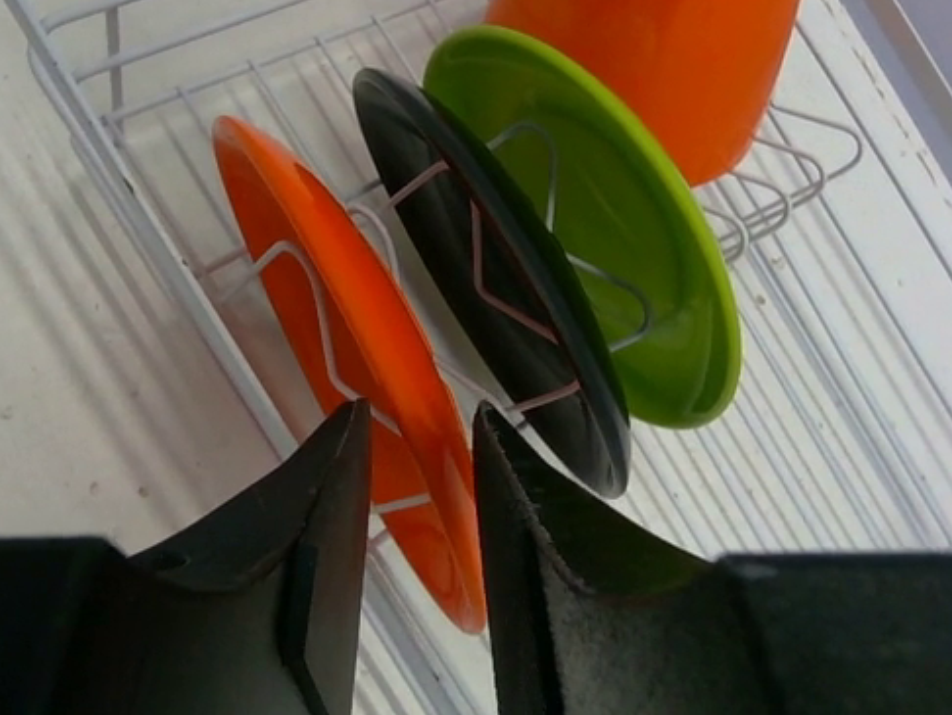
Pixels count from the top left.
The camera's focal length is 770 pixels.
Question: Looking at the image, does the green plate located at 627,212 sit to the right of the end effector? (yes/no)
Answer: Yes

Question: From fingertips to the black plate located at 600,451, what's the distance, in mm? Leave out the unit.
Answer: 77

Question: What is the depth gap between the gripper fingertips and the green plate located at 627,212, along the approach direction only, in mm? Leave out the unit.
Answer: 77

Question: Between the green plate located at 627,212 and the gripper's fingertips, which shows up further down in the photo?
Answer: The gripper's fingertips

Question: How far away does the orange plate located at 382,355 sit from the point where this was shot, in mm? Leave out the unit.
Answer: 145

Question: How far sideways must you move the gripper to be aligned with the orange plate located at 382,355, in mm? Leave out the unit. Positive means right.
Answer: -6

